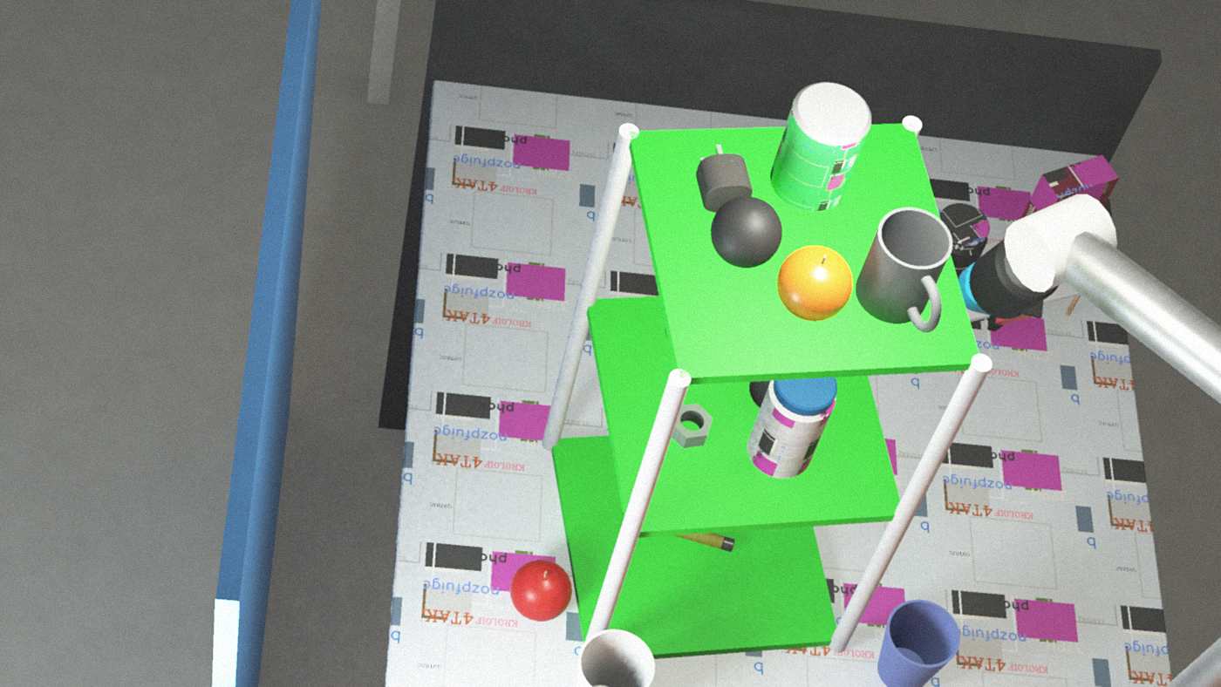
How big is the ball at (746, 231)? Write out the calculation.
Physical size ≈ 6.5 cm
Endpoints: (746, 196), (746, 268)
Size in the image = 268 - 196 = 72 px
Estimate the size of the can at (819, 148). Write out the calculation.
Physical size ≈ 12.5 cm
Endpoints: (799, 210), (841, 86)
Size in the image = √((841 - 799)² + (210 - 86)²) = 131 px
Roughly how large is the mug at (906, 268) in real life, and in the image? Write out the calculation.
Physical size ≈ 10.8 cm
Endpoints: (891, 324), (922, 210)
Size in the image = √((922 - 891)² + (324 - 210)²) = 118 px
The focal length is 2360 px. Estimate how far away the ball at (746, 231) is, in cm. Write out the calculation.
Depth = focal length · physical size / size in the image = 2360 · 6.5 / 72 = 213.1 cm
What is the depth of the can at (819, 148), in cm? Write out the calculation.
Depth = focal length · physical size / size in the image = 2360 · 12.5 / 131 = 225.2 cm
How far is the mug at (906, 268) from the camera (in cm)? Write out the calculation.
Depth = focal length · physical size / size in the image = 2360 · 10.8 / 118 = 216.0 cm
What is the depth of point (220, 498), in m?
3.57
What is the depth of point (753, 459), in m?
2.39
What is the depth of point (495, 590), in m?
2.60
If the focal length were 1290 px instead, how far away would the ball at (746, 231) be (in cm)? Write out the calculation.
Depth = focal length · physical size / size in the image = 1290 · 6.5 / 72 = 116.5 cm
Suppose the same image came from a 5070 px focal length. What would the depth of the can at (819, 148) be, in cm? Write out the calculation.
Depth = focal length · physical size / size in the image = 5070 · 12.5 / 131 = 483.8 cm
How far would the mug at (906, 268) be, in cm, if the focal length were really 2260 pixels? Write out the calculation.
Depth = focal length · physical size / size in the image = 2260 · 10.8 / 118 = 206.8 cm
